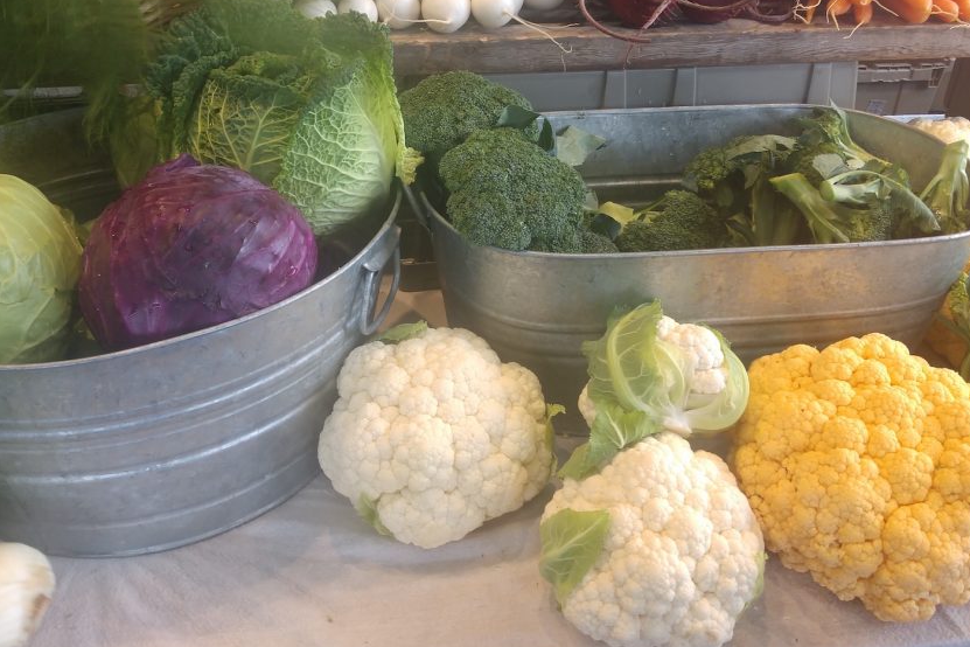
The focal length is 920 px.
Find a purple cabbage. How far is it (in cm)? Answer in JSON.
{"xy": [192, 255], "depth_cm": 61.0}
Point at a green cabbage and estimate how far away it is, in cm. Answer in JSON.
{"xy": [285, 104], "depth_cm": 70.0}
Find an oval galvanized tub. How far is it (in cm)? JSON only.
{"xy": [699, 280], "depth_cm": 72.3}
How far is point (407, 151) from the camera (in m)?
0.773
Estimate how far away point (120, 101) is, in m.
0.764
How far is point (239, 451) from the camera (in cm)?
67.4
